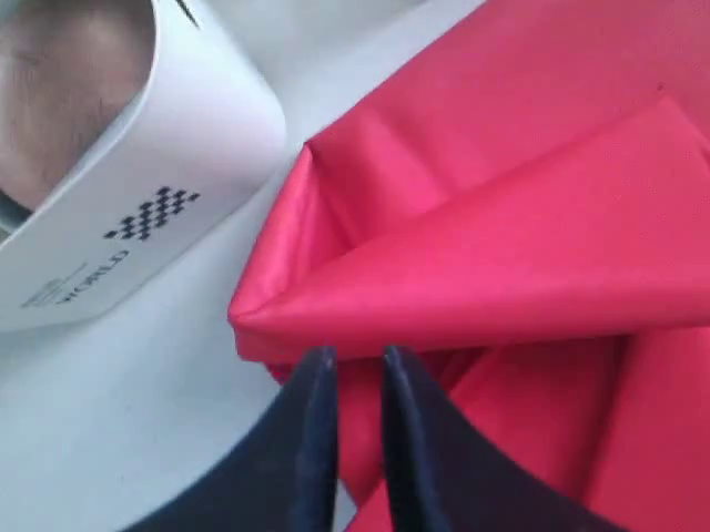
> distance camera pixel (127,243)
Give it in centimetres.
About 32.5 cm from the camera.
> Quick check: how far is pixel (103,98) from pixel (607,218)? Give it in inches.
Estimated: 10.8 in.
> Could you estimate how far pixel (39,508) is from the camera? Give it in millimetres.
I'd say 400 mm.
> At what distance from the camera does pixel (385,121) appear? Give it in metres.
Pixel (385,121) sits about 0.319 m away.
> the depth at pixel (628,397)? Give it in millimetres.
Pixel (628,397) sits about 260 mm away.
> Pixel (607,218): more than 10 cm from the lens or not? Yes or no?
Yes
